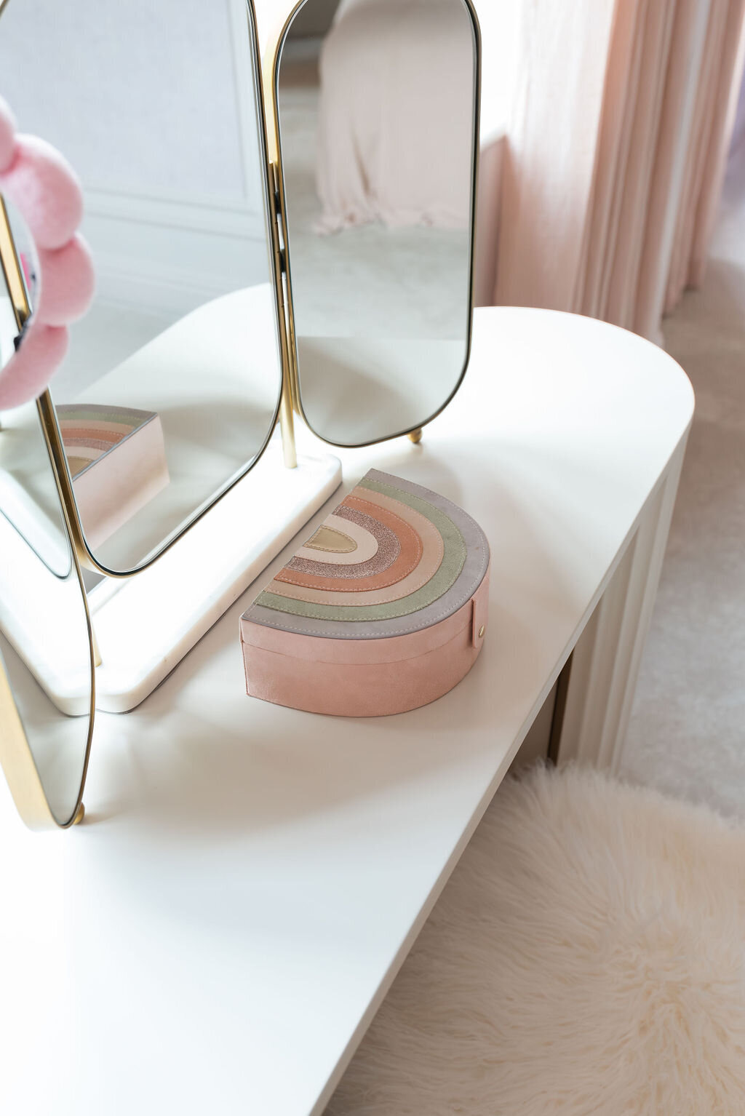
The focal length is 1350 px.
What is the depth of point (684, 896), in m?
1.047
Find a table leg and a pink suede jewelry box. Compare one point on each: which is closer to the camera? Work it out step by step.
Table leg: at (615, 641), depth ≈ 133.3 cm
Pink suede jewelry box: at (372, 607), depth ≈ 92.7 cm
Comparison: 92.7 < 133.3
Closer to the camera: pink suede jewelry box
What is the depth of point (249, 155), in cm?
97.7
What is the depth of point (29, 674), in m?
0.831
